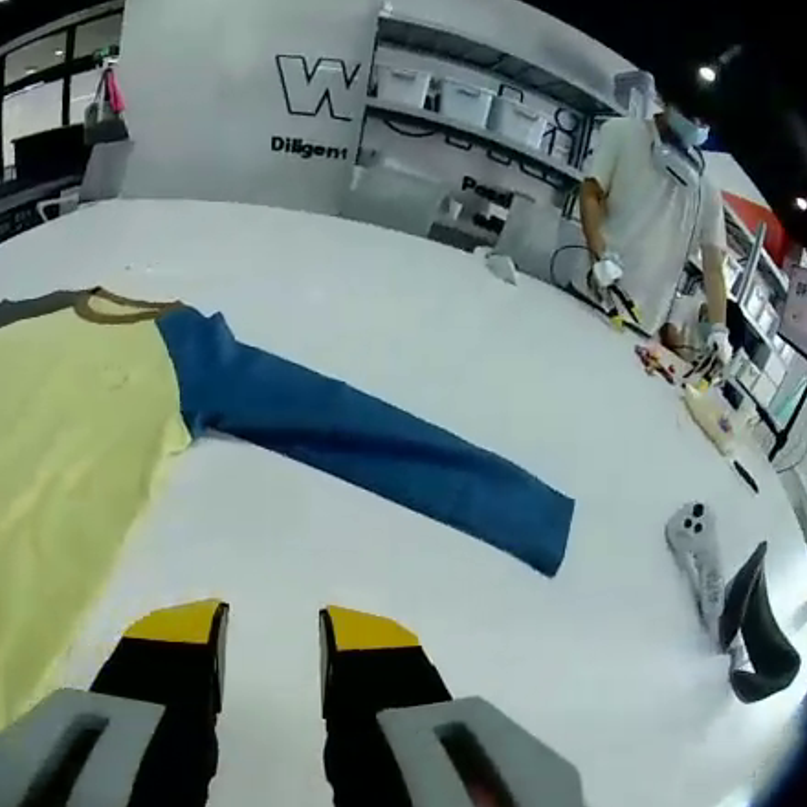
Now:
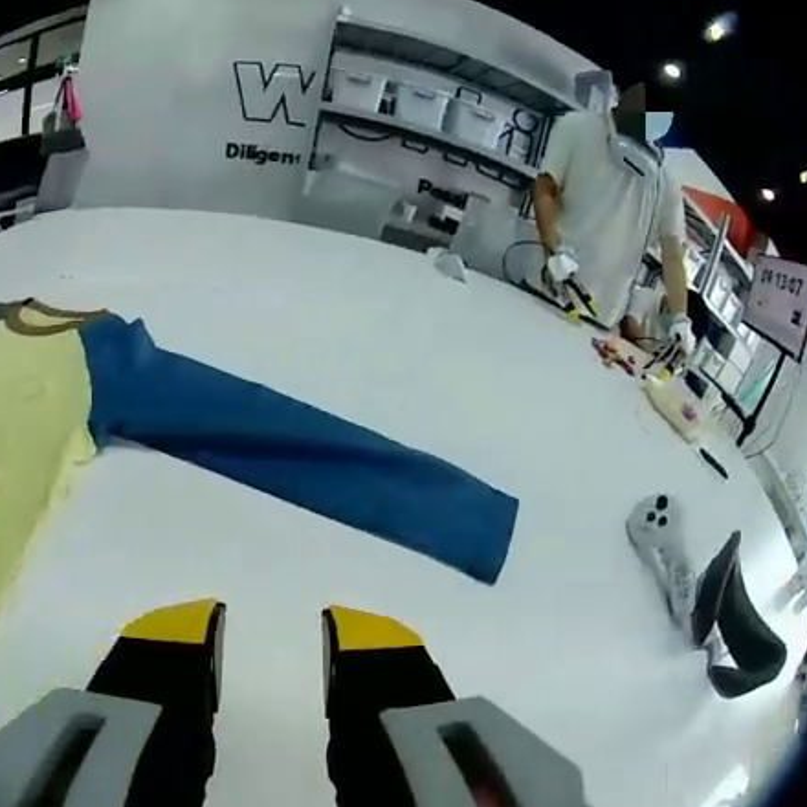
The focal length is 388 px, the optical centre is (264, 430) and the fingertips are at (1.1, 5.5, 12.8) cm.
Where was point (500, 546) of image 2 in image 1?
[559, 543]
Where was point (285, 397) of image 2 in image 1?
[365, 394]
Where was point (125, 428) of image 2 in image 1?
[220, 420]
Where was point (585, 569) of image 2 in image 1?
[630, 570]
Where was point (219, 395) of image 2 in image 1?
[304, 390]
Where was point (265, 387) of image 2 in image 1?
[346, 385]
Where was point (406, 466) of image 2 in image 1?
[475, 465]
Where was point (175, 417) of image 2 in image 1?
[265, 410]
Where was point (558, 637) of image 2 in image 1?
[603, 632]
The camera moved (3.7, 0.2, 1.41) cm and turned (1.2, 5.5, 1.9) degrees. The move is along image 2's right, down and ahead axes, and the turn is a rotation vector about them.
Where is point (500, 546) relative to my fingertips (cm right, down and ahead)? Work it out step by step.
Same point in image 1: (559, 543)
Lens distortion: too large to triangulate
Estimated depth ≈ 21.9 cm
Right of the camera ≈ 15.9 cm
Down from the camera ≈ 7.9 cm
Offset = (right, down, depth) - fingertips = (15.9, 7.9, 21.9) - (1.1, 5.5, 12.8) = (14.8, 2.4, 9.1) cm
If I closed now, would that point be between the fingertips? no
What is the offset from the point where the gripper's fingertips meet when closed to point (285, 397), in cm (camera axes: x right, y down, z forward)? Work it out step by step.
Same point in image 1: (365, 394)
Lens distortion: too large to triangulate
Estimated depth ≈ 31.1 cm
Right of the camera = (x - centre x) * depth / focal length = (285 - 264) * 31.1 / 388 = 1.7 cm
Down from the camera = (y - centre y) * depth / focal length = (397 - 430) * 31.1 / 388 = -2.6 cm
Offset = (right, down, depth) - fingertips = (1.7, -2.6, 31.1) - (1.1, 5.5, 12.8) = (0.6, -8.1, 18.3) cm
If I closed now, would that point be between the fingertips? no
